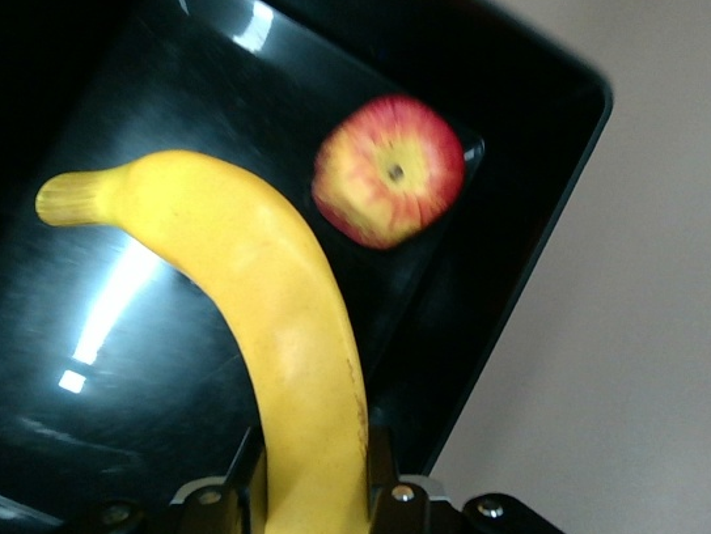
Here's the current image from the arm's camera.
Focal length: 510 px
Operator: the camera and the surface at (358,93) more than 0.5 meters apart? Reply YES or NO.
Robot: NO.
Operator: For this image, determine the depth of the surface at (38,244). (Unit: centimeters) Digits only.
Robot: 26.3
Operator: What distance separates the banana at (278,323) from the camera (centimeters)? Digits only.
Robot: 13.8
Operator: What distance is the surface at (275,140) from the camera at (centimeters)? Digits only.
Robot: 28.2
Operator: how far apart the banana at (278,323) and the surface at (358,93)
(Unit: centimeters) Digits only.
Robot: 19.0
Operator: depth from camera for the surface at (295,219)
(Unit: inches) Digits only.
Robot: 5.6
